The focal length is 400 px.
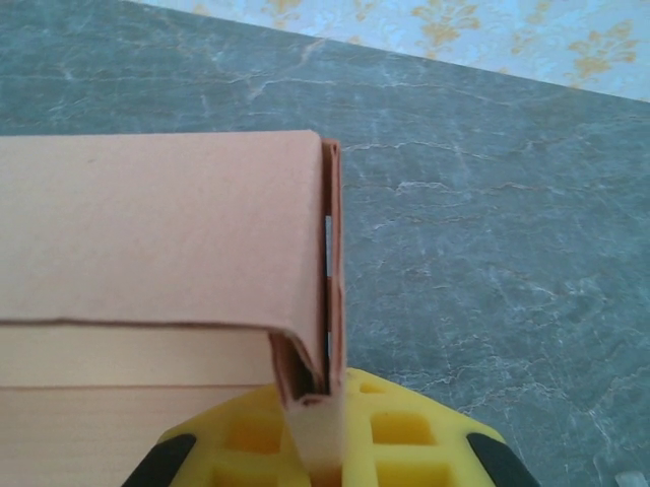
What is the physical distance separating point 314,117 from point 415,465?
0.284 metres

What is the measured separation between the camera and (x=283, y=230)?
56 mm

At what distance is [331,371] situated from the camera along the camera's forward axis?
55 millimetres

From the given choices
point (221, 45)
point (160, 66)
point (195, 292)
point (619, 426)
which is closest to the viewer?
point (195, 292)

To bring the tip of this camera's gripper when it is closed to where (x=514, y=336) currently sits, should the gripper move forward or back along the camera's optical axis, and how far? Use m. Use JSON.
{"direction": "forward", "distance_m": 0.152}

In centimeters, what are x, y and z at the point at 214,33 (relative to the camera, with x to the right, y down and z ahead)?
(-9.9, -17.8, 34.1)

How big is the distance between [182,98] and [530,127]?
0.948ft

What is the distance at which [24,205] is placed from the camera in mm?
61

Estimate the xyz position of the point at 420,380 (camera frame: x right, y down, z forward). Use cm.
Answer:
(5.2, 8.0, 22.4)

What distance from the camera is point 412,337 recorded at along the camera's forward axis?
23.5cm

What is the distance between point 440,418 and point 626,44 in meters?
0.417

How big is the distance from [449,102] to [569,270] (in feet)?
0.548

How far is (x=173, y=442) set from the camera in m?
0.061

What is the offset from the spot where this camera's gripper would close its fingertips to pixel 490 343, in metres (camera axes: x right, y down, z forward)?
(0.098, 0.028, 0.147)

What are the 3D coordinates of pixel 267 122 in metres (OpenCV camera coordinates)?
(-0.047, -0.089, 0.300)

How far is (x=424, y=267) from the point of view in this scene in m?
0.260

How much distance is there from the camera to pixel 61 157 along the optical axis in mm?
71

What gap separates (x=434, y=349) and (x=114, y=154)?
0.679 feet

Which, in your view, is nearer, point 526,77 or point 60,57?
point 60,57

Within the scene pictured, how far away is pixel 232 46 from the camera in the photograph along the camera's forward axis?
336mm

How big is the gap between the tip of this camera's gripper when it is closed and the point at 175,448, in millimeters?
41

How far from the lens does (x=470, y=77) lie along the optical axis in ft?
1.191

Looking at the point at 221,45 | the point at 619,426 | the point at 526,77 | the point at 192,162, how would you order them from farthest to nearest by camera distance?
the point at 526,77, the point at 221,45, the point at 619,426, the point at 192,162

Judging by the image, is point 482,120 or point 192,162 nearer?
point 192,162

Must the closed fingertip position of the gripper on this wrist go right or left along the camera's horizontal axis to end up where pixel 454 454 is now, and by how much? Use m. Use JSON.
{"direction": "right", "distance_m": 0.018}

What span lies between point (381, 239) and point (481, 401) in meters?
0.113

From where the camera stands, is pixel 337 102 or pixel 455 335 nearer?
pixel 455 335
